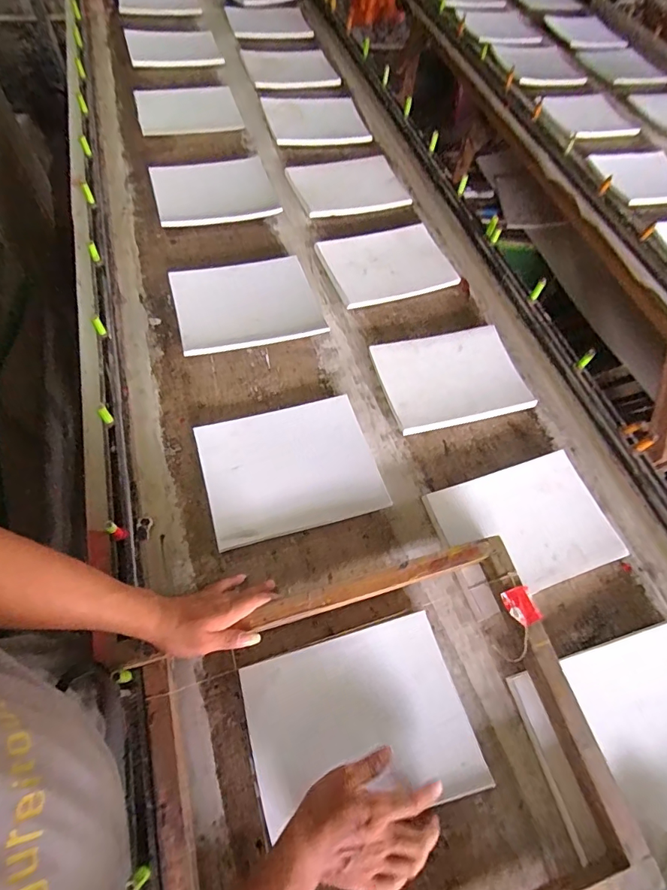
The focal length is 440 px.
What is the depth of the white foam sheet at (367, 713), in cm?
55.8
